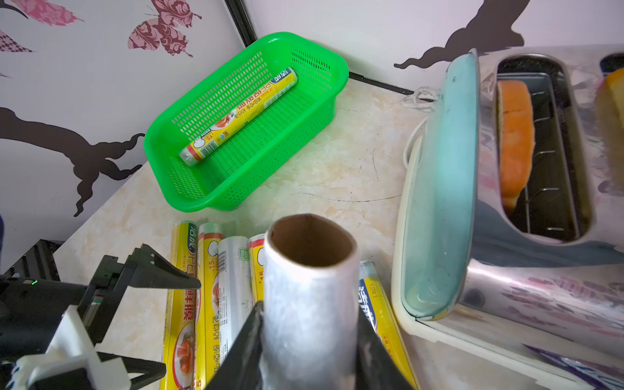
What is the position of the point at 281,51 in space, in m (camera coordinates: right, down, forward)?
(-0.052, -0.292, 0.503)

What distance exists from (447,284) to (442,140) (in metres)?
0.105

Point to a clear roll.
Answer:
(309,280)

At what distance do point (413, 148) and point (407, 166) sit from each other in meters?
0.028

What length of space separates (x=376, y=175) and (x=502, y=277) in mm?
256

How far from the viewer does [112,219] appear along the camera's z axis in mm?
488

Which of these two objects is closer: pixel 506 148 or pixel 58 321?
pixel 506 148

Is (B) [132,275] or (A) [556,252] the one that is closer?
(A) [556,252]

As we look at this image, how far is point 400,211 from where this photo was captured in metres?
0.313

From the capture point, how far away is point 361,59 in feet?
1.607

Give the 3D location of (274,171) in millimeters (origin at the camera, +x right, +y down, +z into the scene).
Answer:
(-58, -29, 419)

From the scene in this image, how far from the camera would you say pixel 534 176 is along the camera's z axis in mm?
151

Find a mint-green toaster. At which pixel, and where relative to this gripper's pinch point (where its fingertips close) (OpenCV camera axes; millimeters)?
(439, 188), offset (102, -50, 71)

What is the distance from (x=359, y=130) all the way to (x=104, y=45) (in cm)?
56.2

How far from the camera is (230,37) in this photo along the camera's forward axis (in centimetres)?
64.1

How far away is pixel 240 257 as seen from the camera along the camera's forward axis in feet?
1.079

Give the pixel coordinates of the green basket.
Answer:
(270, 135)

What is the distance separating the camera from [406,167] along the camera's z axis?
14.10 inches

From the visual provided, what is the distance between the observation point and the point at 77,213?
1.809ft

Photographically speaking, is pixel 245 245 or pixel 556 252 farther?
pixel 245 245
